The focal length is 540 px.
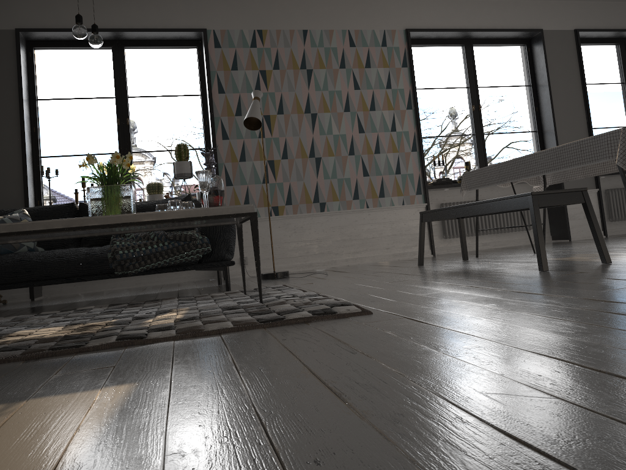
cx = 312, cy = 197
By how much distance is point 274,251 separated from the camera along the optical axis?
5.65 metres

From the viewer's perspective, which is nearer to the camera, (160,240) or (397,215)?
(160,240)

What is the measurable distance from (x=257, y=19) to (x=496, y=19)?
2922 millimetres

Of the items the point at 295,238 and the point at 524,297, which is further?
the point at 295,238

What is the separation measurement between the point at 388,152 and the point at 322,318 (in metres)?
4.24

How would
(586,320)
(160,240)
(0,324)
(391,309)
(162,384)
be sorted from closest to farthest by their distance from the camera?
(162,384) < (586,320) < (391,309) < (0,324) < (160,240)

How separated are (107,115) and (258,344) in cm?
3644

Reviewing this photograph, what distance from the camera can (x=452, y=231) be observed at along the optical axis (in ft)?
21.0

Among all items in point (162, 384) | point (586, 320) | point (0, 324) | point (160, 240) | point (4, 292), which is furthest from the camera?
point (4, 292)

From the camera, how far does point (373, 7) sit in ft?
20.3

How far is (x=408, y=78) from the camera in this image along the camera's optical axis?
6216 millimetres

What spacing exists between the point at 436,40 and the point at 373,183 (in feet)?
6.67

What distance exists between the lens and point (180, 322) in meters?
2.16

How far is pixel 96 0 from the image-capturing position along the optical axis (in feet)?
18.0

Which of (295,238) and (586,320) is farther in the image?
(295,238)

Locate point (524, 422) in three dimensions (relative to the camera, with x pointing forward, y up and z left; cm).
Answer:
(79, -33, -31)

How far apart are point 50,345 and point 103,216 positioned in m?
0.75

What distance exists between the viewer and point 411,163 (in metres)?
6.12

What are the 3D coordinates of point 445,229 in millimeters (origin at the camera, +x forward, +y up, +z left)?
(6342, -365, -1552)

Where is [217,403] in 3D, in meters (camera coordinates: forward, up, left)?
(1.05, -0.40, 0.19)

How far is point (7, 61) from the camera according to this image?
523 cm

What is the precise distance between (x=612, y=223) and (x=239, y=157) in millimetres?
4891

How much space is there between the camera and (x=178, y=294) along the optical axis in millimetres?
4175
